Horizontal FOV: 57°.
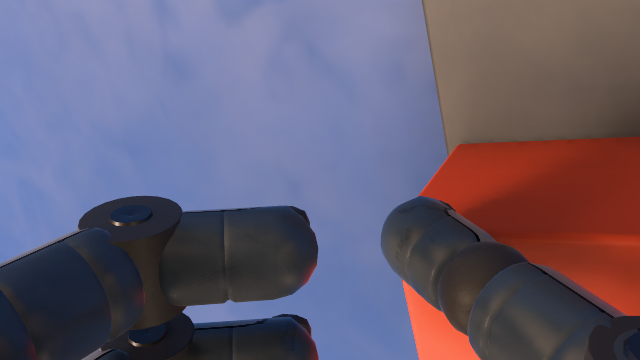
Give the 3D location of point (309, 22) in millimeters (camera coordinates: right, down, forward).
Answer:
(-4, -56, 211)

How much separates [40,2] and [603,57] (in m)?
0.241

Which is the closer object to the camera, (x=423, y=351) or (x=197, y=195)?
(x=423, y=351)

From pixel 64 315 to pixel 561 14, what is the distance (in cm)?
13.7

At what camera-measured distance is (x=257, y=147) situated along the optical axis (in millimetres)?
249

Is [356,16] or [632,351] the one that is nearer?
[632,351]

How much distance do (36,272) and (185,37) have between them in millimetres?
178

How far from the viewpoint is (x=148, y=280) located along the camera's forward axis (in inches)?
3.58

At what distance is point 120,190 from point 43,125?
0.056m

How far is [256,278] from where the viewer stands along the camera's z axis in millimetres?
92

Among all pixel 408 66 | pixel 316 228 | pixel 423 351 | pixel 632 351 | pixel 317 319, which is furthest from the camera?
pixel 317 319

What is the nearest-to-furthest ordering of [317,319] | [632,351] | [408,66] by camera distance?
1. [632,351]
2. [408,66]
3. [317,319]

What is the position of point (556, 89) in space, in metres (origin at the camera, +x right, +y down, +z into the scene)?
(0.065, -0.025, 0.163)

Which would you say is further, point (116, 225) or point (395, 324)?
point (395, 324)

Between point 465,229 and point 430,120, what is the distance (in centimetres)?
9.8

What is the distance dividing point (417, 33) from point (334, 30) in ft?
0.100

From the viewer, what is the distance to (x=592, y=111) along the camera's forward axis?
0.528 ft

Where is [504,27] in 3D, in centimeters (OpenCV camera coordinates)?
(5.1, -4.2, 16.3)

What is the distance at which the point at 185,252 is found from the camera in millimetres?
91

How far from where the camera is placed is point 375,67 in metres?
0.207

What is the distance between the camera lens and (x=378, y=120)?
21.5 centimetres

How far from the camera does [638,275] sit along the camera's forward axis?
11.7 centimetres

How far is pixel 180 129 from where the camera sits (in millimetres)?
266
